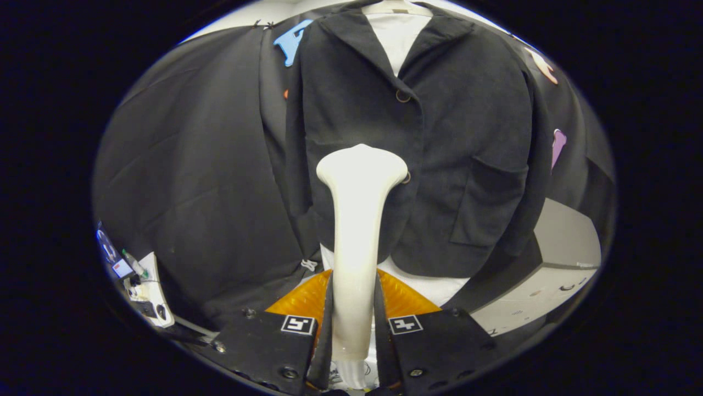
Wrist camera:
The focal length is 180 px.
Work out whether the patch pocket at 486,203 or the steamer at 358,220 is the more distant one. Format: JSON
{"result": "patch pocket"}

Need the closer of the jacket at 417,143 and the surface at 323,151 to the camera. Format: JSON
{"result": "jacket at 417,143"}

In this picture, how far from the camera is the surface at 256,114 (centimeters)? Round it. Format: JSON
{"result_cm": 67}

